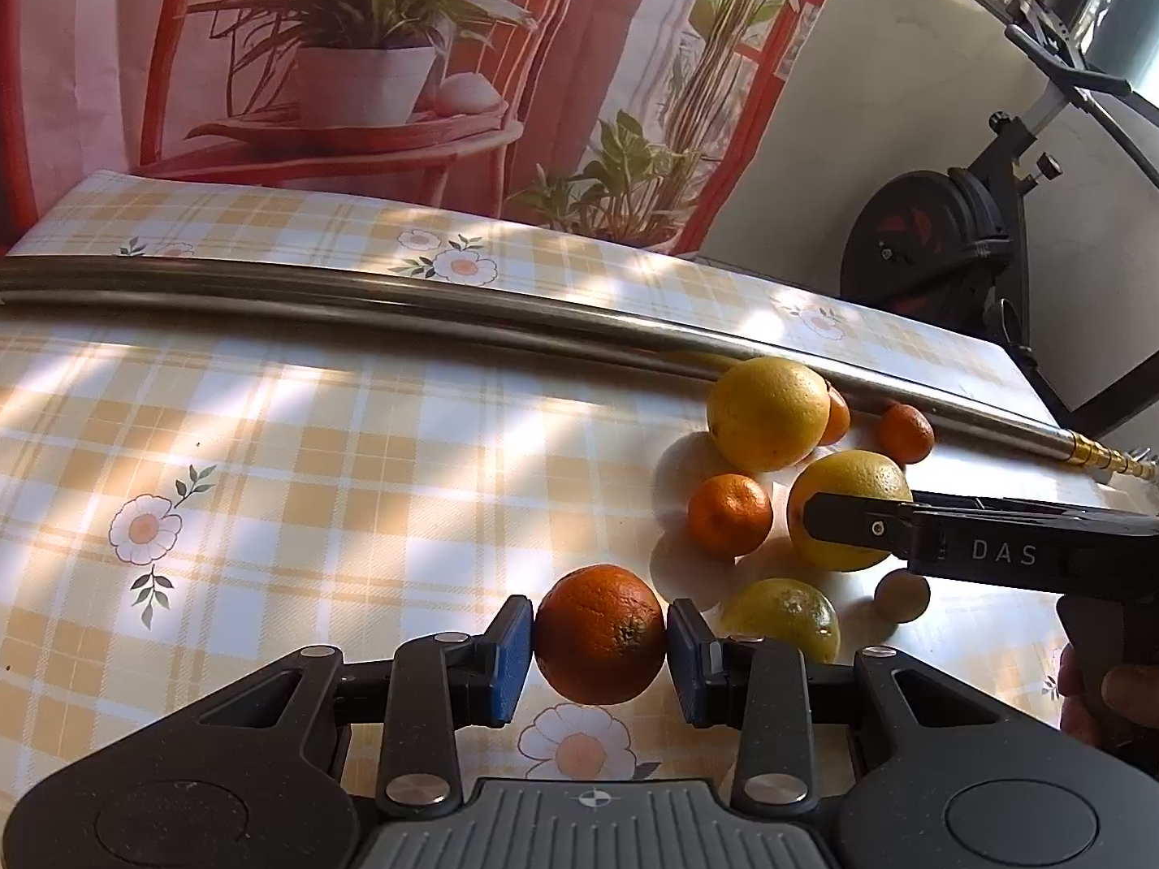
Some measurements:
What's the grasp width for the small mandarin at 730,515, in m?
0.036 m
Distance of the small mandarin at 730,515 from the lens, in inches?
9.4 in
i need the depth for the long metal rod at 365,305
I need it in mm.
263 mm
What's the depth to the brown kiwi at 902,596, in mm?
251 mm
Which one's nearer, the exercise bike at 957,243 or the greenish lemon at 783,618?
the greenish lemon
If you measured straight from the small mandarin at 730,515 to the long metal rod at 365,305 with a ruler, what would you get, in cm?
18.8 cm
